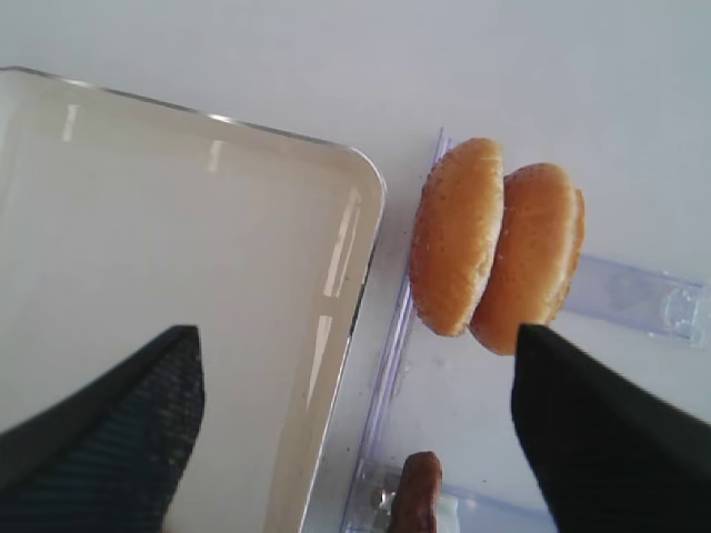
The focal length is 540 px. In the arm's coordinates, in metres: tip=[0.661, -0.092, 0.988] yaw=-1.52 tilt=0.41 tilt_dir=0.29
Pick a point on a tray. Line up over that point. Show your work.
Tray: at (153, 215)
Going straight down, the gripper lands at: (390, 298)
Offset right in the image ~ -0.143 m
Offset up in the image ~ 0.048 m
Image right, in the arm's axes = (cos(yaw), sin(yaw)) = (cos(-1.52), sin(-1.52)) = (0.051, -0.999)
Image up, in the arm's axes = (-sin(yaw), cos(yaw)) = (0.999, 0.051)
Move = offset right * image right + offset up * image up = -0.143 * (0.051, -0.999) + 0.048 * (0.999, 0.051) = (0.041, 0.145) m
Target = tip + move = (0.661, -0.092) + (0.041, 0.145) = (0.702, 0.053) m
Length of the move = sqrt(0.041**2 + 0.145**2) = 0.151 m
Already lined up (within 0.02 m)? 0.151 >= 0.02, so no
